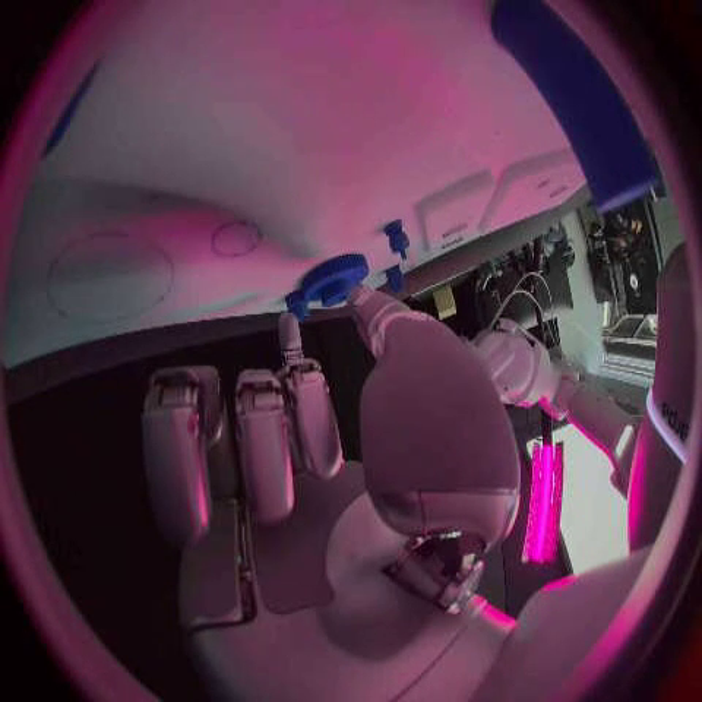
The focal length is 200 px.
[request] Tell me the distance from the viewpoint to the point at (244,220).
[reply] It's about 6.7 centimeters away.
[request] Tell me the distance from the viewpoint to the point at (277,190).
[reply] It's about 6.0 centimeters away.
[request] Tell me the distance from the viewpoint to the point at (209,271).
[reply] It's about 8.7 centimeters away.
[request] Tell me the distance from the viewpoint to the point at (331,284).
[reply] It's about 16.1 centimeters away.
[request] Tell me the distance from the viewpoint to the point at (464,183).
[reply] It's about 8.8 centimeters away.
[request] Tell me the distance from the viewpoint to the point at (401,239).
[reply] It's about 12.2 centimeters away.
